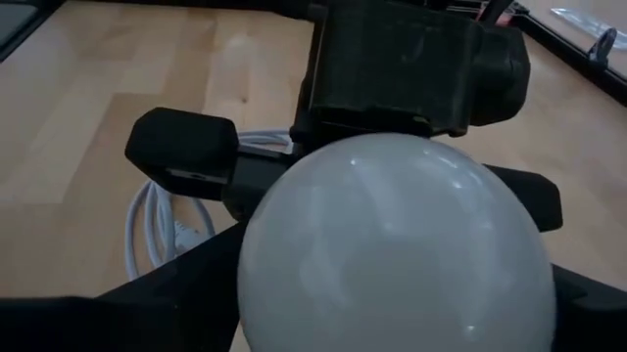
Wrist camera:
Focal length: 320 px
Input: How far would the fingers have to move in a straight line to touch the white globe?
A) 5 cm B) 3 cm C) 10 cm D) 1 cm
Output: A
